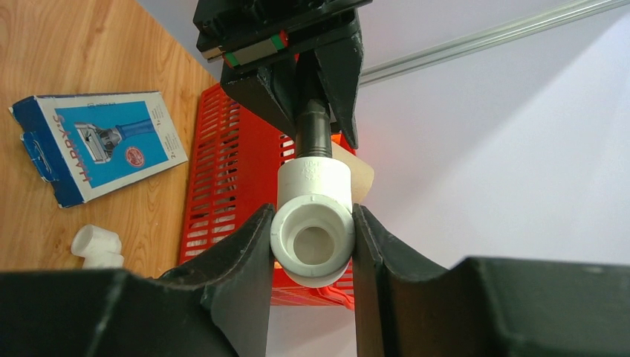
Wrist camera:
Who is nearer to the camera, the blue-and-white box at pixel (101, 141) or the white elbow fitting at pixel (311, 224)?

the white elbow fitting

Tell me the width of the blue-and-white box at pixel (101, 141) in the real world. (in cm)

11.2 cm

